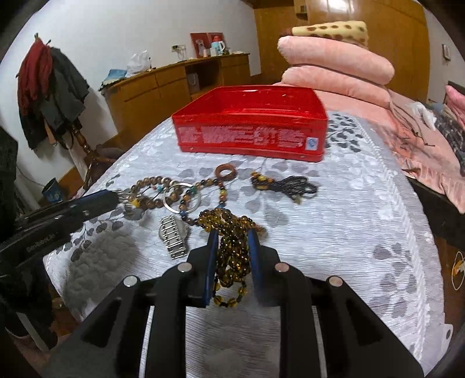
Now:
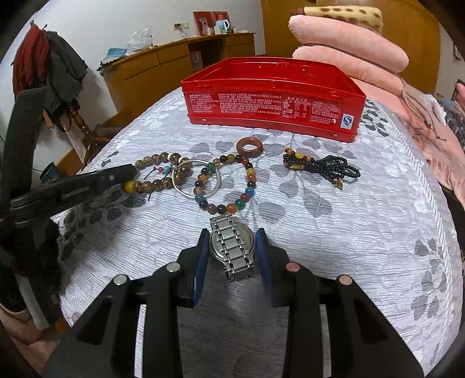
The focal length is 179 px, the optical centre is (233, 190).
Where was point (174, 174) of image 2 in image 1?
[165, 194]
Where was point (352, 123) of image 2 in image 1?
[317, 145]
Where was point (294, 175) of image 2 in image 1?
[259, 194]
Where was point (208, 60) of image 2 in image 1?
[204, 82]
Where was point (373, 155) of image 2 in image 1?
[339, 172]
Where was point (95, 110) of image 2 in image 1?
[96, 130]
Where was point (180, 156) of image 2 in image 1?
[171, 180]
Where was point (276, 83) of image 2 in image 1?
[248, 116]
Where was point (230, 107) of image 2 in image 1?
[212, 137]
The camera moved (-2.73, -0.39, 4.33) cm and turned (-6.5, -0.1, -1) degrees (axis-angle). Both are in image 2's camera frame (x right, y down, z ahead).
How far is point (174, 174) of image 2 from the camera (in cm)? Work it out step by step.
Same point in image 1: (165, 194)
Lens distortion: small
Without the rotation = (165, 194) rotated by (6.5, 0.1, 1) degrees = (165, 172)
Shift in x = 165 - 174 = -9 px, too small to triangulate
Estimated depth ≈ 17.4 cm
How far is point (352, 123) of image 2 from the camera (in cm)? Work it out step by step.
Same point in image 1: (317, 145)
Lens distortion: too large to triangulate
Estimated depth ≈ 17.2 cm
